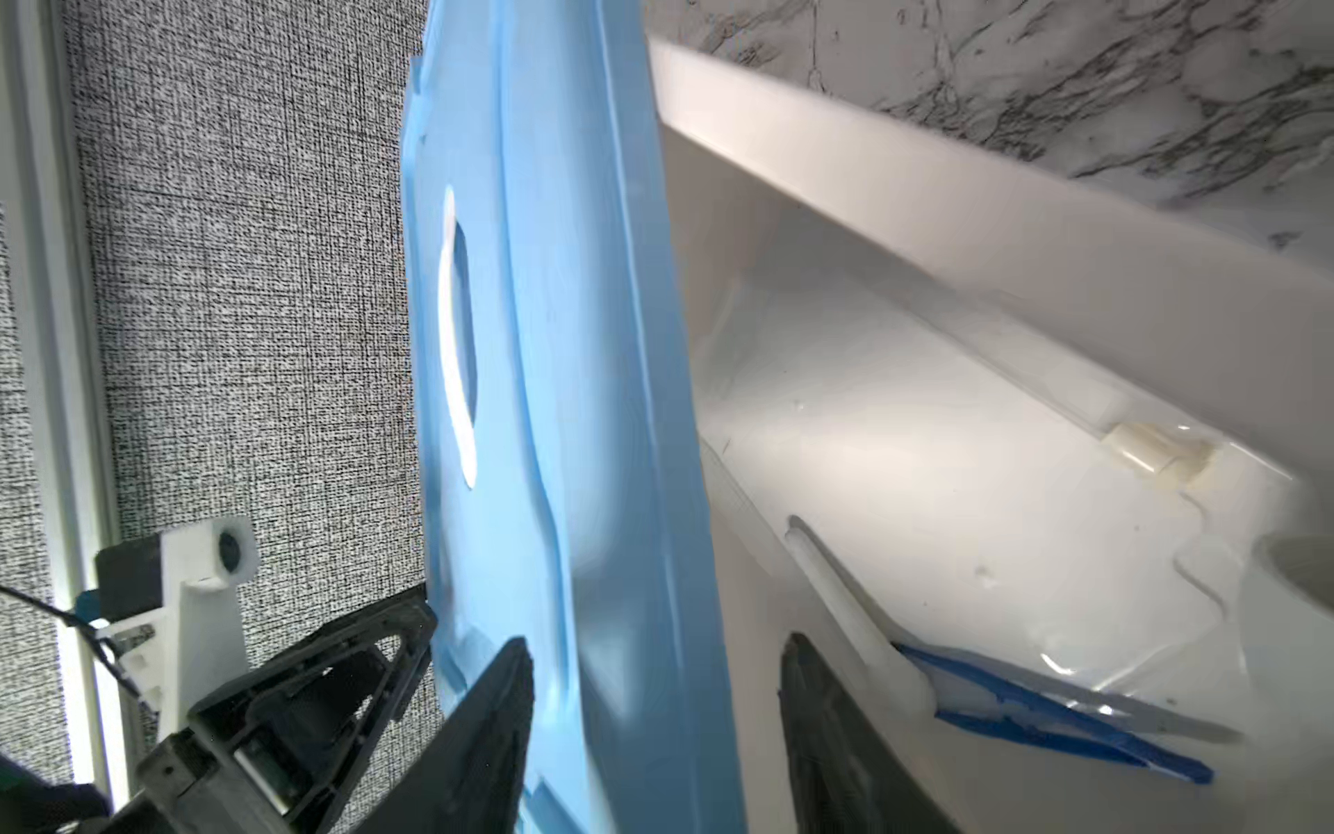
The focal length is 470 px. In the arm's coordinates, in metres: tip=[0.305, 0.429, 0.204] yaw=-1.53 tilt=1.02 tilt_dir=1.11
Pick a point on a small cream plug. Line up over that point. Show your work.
Small cream plug: pixel (1155, 459)
Spot straight below the gripper: (642, 667)
Gap right in the image: about 0.047 m
Gap up in the image: about 0.028 m
Image right, in the arm's axes = (cos(yaw), sin(yaw)) = (cos(-1.53), sin(-1.53)) = (0.041, -0.999)
Image up, in the arm's axes = (-sin(yaw), cos(yaw)) = (0.999, 0.041)
Move = gap right * image right + gap up * image up = 0.047 * (0.041, -0.999) + 0.028 * (0.999, 0.041) = (0.030, -0.046) m
Goal = tip + move = (0.305, 0.429) + (0.030, -0.046) = (0.335, 0.383) m
Distance to move = sqrt(0.030^2 + (-0.046)^2) = 0.055 m
Lined up before the move (within 0.02 m)? 0.055 >= 0.02, so no
